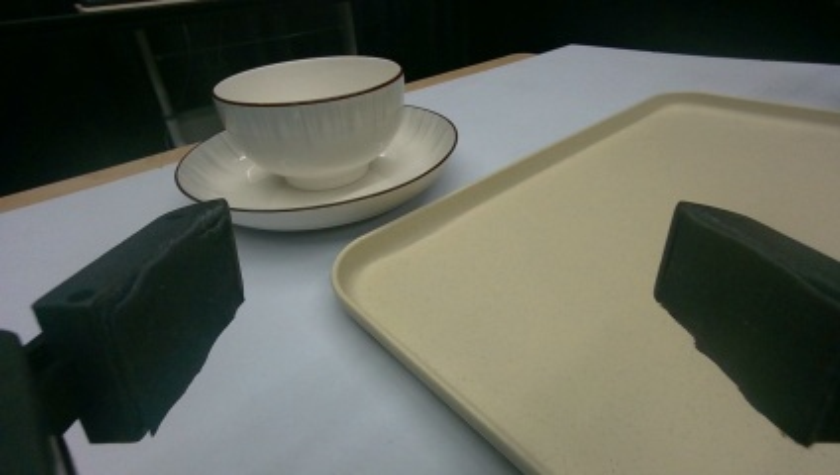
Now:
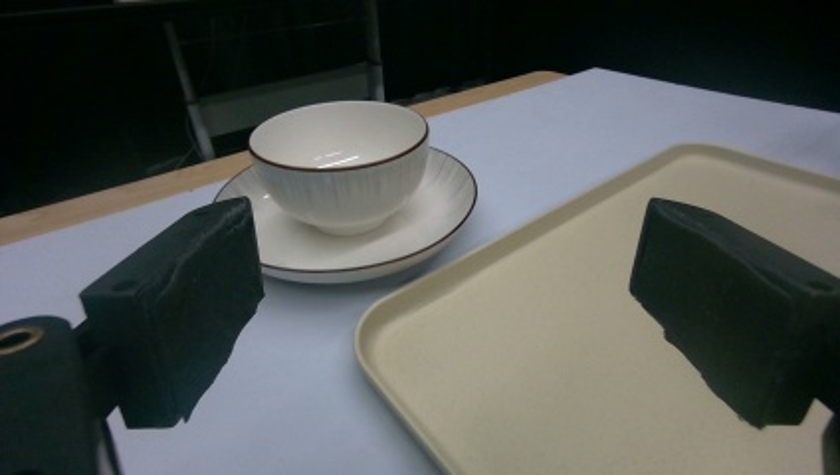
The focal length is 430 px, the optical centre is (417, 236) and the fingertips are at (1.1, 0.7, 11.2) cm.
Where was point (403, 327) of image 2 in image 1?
[386, 266]
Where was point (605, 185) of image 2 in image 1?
[590, 129]
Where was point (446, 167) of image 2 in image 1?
[425, 122]
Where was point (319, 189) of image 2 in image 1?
[289, 125]
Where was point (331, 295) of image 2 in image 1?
[308, 243]
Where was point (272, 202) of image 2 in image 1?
[245, 161]
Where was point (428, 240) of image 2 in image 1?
[410, 176]
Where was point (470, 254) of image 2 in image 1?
[455, 193]
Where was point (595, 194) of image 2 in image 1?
[580, 139]
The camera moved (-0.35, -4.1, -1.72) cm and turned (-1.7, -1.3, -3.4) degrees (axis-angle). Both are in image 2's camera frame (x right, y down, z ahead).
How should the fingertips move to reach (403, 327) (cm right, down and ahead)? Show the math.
Match in image 1: (386, 266)
Lens distortion: small
Corrected for the turn = (386, 266) rotated by (1.7, 1.3, 3.4) degrees = (394, 252)
Disparity in y = 252 − 327 = -75 px
Pixels from centre = 252 − 236 = 16 px
Depth = (focal length × move down − pixels from centre × move ahead) ÷ disparity = (430 × (-4.1) − 16 × (-1.72)) ÷ (-75) = (-1763 − (-27.52)) ÷ (-75) = -1735.48 ÷ (-75) = 23.1 cm
Right of the camera = (x − centre x) × depth ÷ focal length = (403 − 417) × 23.1 ÷ 430 = -0.8 cm
Down from the camera = (y − centre y) × depth ÷ focal length = (327 − 236) × 23.1 ÷ 430 = 4.9 cm
Offset = (right, down, depth) − fingertips = (-0.8, 4.9, 23.1) − (1.1, 0.7, 11.2) = (-1.9, 4.2, 11.9) cm
Between the fingers? no
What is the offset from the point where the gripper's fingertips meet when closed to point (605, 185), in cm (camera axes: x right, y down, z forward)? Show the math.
Match in image 1: (590, 129)
Lens distortion: small
Corrected for the turn = (590, 129) rotated by (1.7, 1.3, 3.4) degrees = (609, 125)
Disparity in y = 125 − 185 = -60 px
Pixels from centre = 125 − 236 = -111 px
Depth = (focal length × move down − pixels from centre × move ahead) ÷ disparity = (430 × (-4.1) − (-111) × (-1.72)) ÷ (-60) = (-1763 − 190.92) ÷ (-60) = -1953.92 ÷ (-60) = 32.6 cm
Right of the camera = (x − centre x) × depth ÷ focal length = (605 − 417) × 32.6 ÷ 430 = 14.3 cm
Down from the camera = (y − centre y) × depth ÷ focal length = (185 − 236) × 32.6 ÷ 430 = -3.9 cm
Offset = (right, down, depth) − fingertips = (14.3, -3.9, 32.6) − (1.1, 0.7, 11.2) = (13.2, -4.6, 21.4) cm
Between the fingers? no
